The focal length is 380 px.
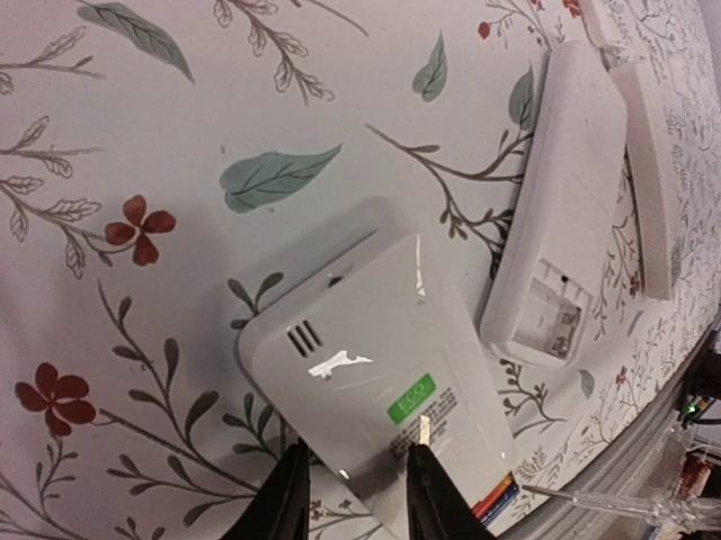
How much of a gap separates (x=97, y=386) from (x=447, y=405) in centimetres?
9.0

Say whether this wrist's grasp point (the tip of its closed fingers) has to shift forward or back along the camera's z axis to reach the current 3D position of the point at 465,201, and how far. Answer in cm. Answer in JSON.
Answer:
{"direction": "forward", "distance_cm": 2.4}

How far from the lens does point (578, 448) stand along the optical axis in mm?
189

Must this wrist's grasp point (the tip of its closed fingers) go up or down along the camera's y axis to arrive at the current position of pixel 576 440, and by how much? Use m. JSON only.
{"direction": "down", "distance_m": 0.051}

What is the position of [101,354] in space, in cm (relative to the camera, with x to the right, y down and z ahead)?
(-5.8, 2.0, 7.2)

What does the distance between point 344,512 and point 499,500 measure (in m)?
0.066

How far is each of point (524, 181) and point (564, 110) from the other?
3.2 centimetres

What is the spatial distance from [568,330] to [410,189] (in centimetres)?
9.2

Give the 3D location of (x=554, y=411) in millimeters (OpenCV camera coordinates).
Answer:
(98, 72, 164)

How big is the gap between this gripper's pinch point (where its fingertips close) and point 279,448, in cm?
2.2

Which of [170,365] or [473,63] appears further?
[473,63]

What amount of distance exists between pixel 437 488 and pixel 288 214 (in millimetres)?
71

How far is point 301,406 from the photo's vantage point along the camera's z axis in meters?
0.079

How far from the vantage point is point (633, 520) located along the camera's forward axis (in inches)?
13.84

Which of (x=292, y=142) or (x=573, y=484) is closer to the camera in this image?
(x=292, y=142)

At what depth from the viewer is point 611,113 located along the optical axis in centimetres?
13.3

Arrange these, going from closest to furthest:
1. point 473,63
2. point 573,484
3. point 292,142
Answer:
point 292,142 → point 473,63 → point 573,484

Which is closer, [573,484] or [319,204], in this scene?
[319,204]

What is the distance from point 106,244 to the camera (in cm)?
7.1

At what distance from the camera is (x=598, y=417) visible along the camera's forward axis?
0.197 meters

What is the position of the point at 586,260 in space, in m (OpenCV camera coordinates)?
(0.087, -0.002, 0.129)

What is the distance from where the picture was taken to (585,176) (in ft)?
0.403

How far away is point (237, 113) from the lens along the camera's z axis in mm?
82

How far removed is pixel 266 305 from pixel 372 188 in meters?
0.041

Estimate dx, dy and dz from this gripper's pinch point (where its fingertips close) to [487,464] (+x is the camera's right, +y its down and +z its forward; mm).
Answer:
(45, 18, 23)

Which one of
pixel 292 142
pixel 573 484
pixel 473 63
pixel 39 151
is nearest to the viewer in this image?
pixel 39 151

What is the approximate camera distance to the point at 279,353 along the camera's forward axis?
76mm
